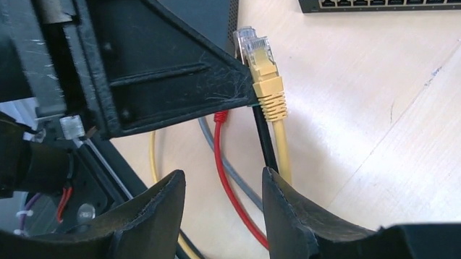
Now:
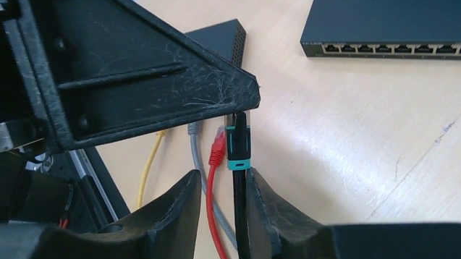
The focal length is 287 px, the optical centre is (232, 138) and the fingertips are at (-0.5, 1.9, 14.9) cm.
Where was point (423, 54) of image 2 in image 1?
[413, 5]
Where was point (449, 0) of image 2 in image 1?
out of view
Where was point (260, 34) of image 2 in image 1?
out of view
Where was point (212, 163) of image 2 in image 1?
[217, 119]
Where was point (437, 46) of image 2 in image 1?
out of view
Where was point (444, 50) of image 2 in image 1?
[433, 0]
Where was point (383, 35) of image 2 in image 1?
out of view
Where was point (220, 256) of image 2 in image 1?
[233, 202]
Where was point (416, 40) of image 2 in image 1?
out of view
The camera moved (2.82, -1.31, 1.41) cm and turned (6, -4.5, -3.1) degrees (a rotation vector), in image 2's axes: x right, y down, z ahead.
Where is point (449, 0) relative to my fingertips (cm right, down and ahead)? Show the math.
Match in image 1: out of view, so can't triangulate
Depth ≈ 21.4 cm
Right of the camera ≈ 16.4 cm
Down from the camera ≈ -10.5 cm
From the fingertips = (right, down, depth) − fingertips = (16.4, -10.5, 21.4) − (-0.5, 1.9, 14.9) = (16.9, -12.4, 6.5) cm
Between the fingers? no
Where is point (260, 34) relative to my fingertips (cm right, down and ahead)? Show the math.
Match in image 1: out of view, so can't triangulate
Depth ≈ 33.1 cm
Right of the camera = (x − centre x) × depth / focal length = (260 − 232) × 33.1 / 287 = 3.2 cm
Down from the camera = (y − centre y) × depth / focal length = (34 − 138) × 33.1 / 287 = -12.0 cm
From the fingertips = (right, down, depth) − fingertips = (3.2, -12.0, 33.1) − (-0.5, 1.9, 14.9) = (3.7, -13.9, 18.2) cm
Between the fingers? no
